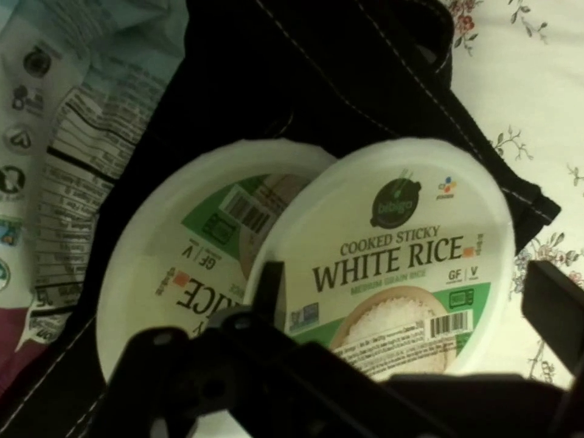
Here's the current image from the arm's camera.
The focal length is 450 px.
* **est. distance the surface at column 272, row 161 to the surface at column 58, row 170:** 70 mm
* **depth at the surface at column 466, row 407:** 85 mm
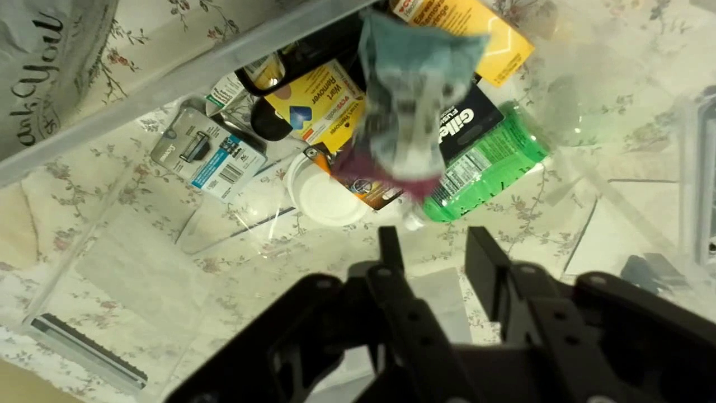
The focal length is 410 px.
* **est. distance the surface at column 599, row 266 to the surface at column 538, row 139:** 322 mm
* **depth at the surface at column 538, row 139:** 454 mm
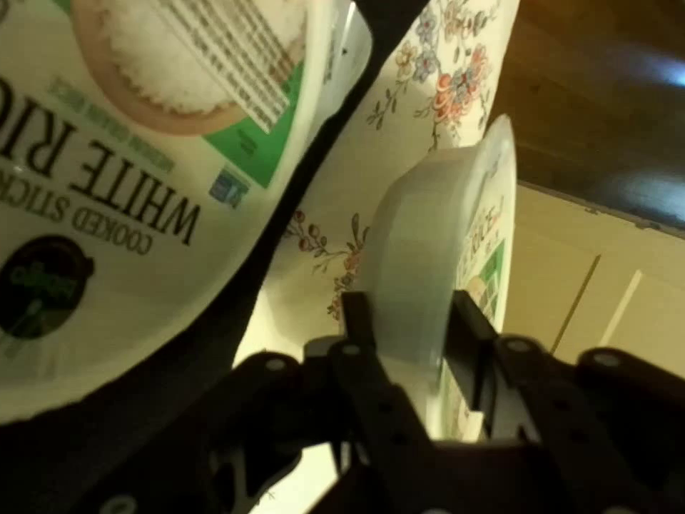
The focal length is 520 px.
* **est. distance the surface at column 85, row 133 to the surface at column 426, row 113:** 165 mm
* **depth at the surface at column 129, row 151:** 110 mm
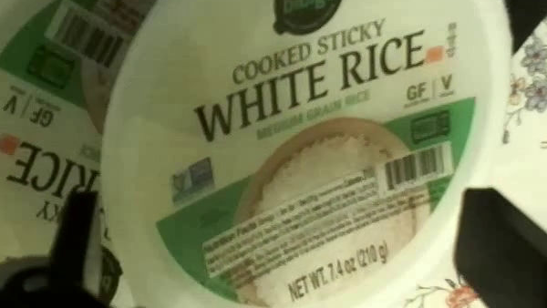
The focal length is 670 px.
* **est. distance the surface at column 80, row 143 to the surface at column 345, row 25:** 78 mm
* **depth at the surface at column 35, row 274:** 112 mm
